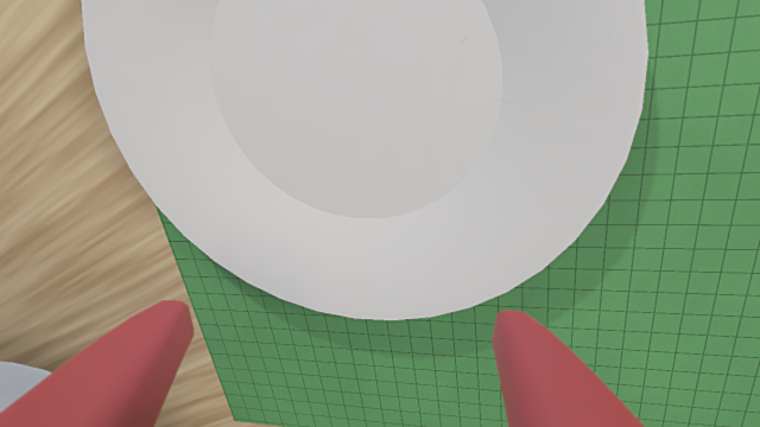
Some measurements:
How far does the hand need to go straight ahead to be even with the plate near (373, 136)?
roughly 9.6 cm
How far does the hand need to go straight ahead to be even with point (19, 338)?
roughly 13.8 cm
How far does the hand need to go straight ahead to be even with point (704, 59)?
roughly 8.1 cm
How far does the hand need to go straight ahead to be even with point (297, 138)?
roughly 10.2 cm
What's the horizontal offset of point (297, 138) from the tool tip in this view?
2.7 cm left
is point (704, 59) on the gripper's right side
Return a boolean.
true
